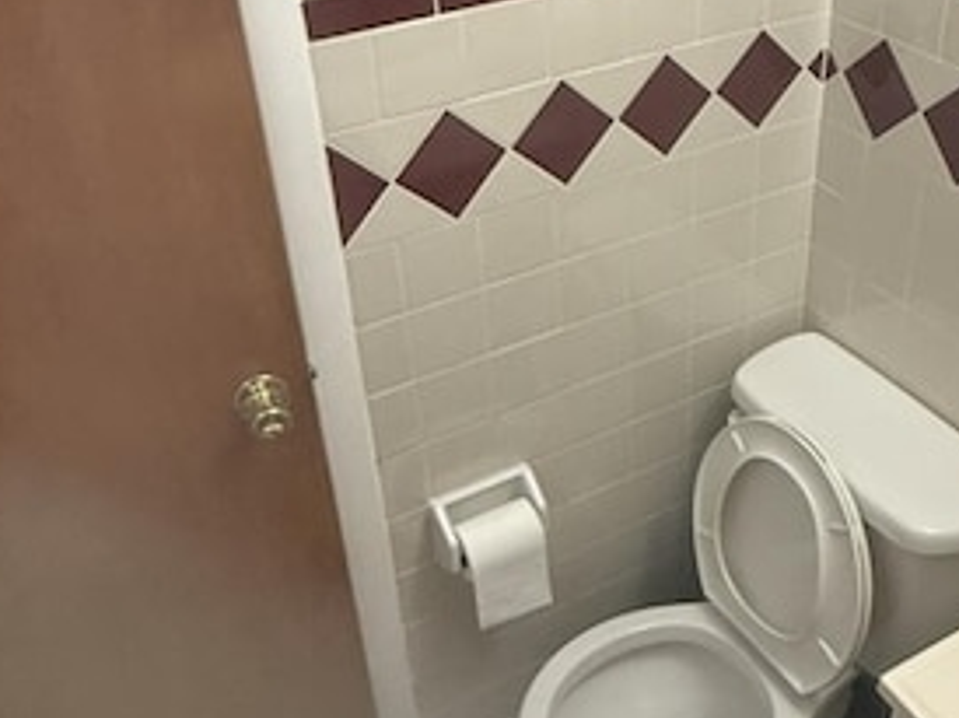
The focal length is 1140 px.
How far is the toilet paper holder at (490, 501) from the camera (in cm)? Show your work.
Edge pixels: (434, 538), (545, 498)
Real span ≈ 16.3 cm
Span in pixels = √((545 − 434)² + (538 − 498)²) = 118 px
Distance = focal length × real span / span in pixels = 1140 × 16.3 / 118 = 157.5 cm
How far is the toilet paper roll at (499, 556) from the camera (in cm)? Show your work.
Edge pixels: (490, 508), (521, 620)
Real span ≈ 15.6 cm
Span in pixels = √((521 − 490)² + (620 − 508)²) = 116 px
Distance = focal length × real span / span in pixels = 1140 × 15.6 / 116 = 153.3 cm
